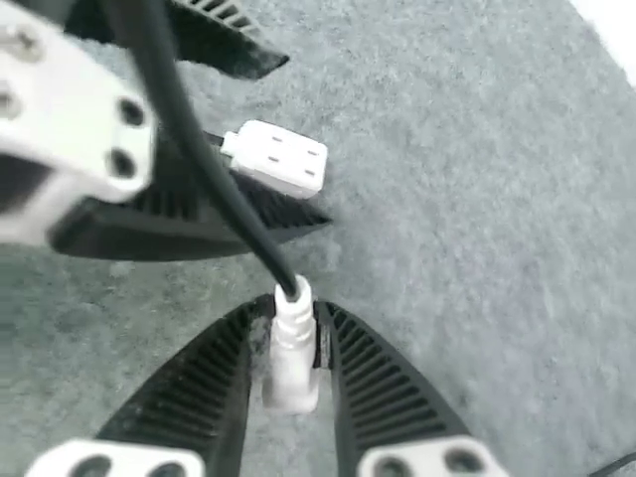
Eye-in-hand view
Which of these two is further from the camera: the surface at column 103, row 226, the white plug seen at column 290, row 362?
the white plug seen at column 290, row 362
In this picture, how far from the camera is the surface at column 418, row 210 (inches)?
11.2 inches
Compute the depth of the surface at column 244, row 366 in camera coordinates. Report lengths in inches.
4.0 inches
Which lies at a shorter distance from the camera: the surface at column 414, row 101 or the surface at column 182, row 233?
the surface at column 182, row 233
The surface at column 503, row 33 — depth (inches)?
13.4 inches
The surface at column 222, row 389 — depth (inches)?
3.7 inches
